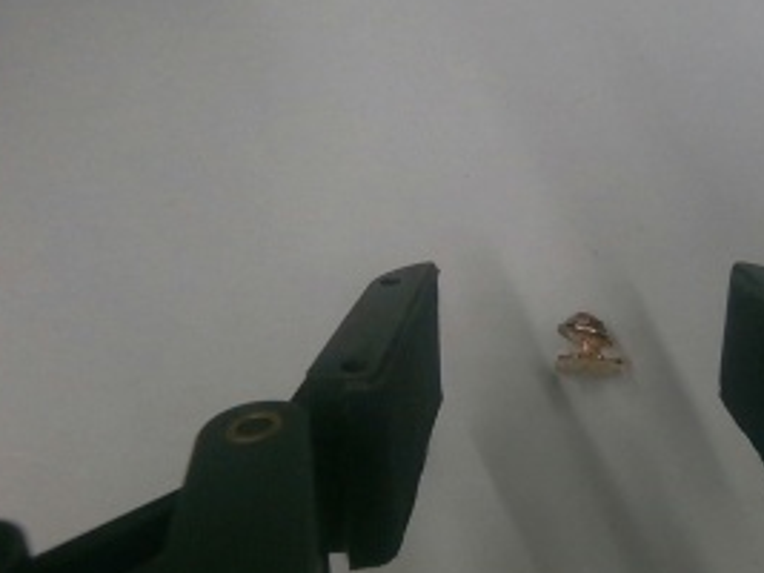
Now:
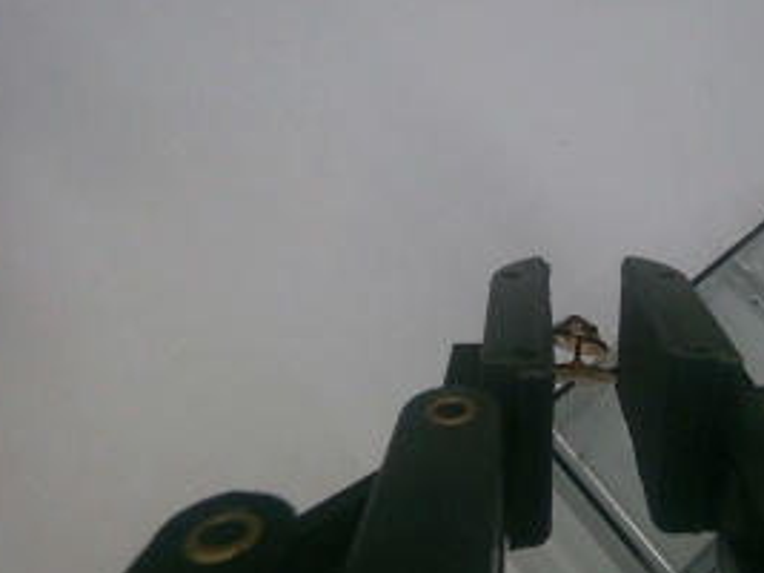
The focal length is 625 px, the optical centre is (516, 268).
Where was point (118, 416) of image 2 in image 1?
[350, 157]
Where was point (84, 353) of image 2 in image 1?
[312, 67]
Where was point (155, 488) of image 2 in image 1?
[393, 260]
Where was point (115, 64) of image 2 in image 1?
out of view
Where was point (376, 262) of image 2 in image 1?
out of view
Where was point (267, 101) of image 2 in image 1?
out of view
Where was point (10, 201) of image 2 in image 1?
out of view
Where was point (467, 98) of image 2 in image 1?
out of view
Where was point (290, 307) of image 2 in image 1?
[591, 46]
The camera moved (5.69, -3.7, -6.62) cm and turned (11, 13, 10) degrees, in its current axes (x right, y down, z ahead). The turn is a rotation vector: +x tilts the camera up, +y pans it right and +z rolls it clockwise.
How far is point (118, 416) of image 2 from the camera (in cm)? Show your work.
In image 1: (350, 157)
Lens distortion: small
With the camera's turn undone = (350, 157) rotated by (-11, -13, -10) degrees = (181, 319)
Parallax in y = 319 - 416 = -97 px
Pixels from centre = 319 - 268 = 51 px
Depth = (focal length * move down - pixels from centre * move ahead) / parallax = (625 * (-3.7) - 51 * (-6.62)) / (-97) = (-2312.5 - (-337.62)) / (-97) = -1974.88 / (-97) = 20.4 cm
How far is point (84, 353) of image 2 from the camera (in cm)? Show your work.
In image 1: (312, 67)
Lens distortion: small
With the camera's turn undone = (312, 67) rotated by (-11, -13, -10) degrees = (127, 232)
Parallax in y = 232 - 353 = -121 px
Pixels from centre = 232 - 268 = -36 px
Depth = (focal length * move down - pixels from centre * move ahead) / parallax = (625 * (-3.7) - (-36) * (-6.62)) / (-121) = (-2312.5 - 238.32) / (-121) = -2550.82 / (-121) = 21.1 cm
